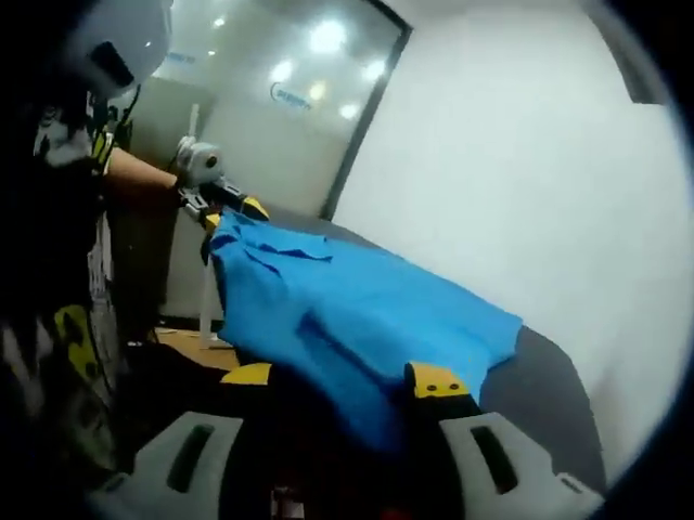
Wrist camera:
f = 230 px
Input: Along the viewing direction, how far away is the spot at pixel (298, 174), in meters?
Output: approx. 1.109 meters
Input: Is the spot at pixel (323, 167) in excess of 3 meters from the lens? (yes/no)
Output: no
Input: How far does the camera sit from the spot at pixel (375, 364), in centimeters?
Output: approx. 12.5 centimeters
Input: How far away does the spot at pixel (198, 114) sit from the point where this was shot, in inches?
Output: approx. 27.4 inches
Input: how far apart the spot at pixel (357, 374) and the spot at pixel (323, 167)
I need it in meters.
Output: approx. 1.196 meters
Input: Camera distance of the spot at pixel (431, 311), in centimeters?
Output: approx. 29.4 centimeters
